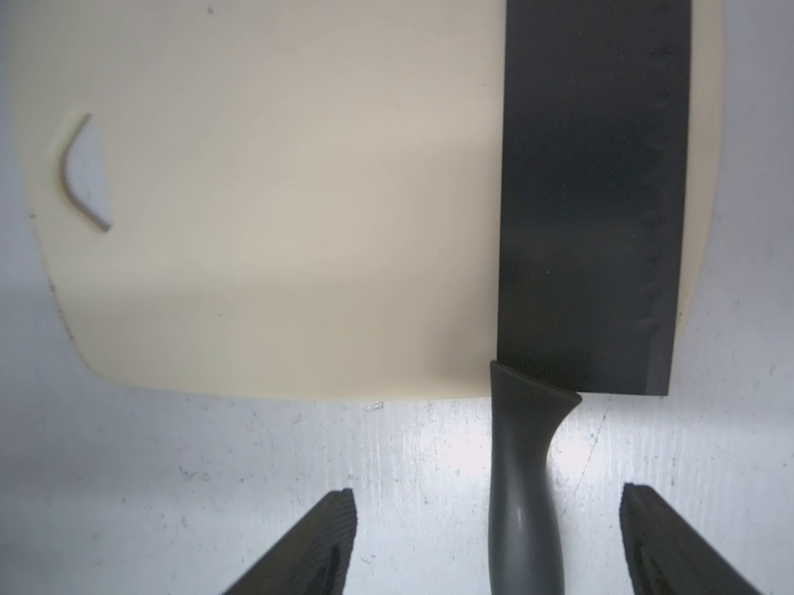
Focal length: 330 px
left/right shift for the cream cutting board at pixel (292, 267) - 0.071 m left
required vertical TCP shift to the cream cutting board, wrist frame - 0.036 m up
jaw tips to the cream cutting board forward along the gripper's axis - 0.073 m
